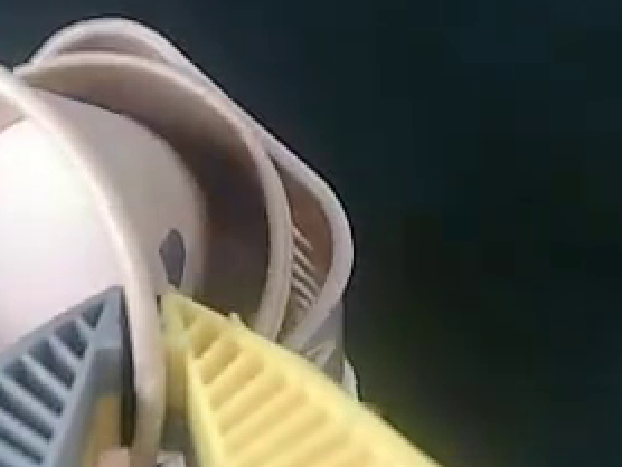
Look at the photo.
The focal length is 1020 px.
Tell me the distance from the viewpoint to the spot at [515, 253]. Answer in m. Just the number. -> 0.339
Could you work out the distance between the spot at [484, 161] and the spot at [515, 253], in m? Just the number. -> 0.033
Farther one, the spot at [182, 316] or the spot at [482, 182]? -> spot at [482, 182]
